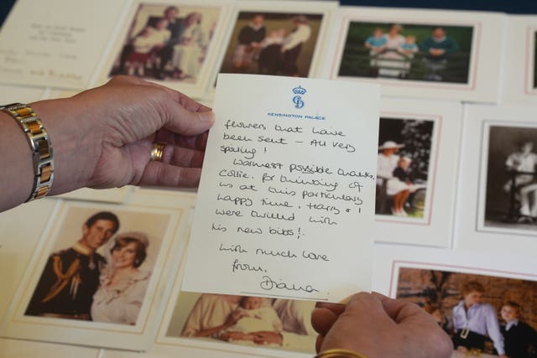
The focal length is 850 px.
Before I go further, how long is the photograph of woman in hat at (403, 166)?
approximately 87 mm
How long is it, the framed portrait photo at (419, 52)?
approximately 165 mm
Judging by the image, how wide do you think the white note card at (286, 189) is?
approximately 132 mm
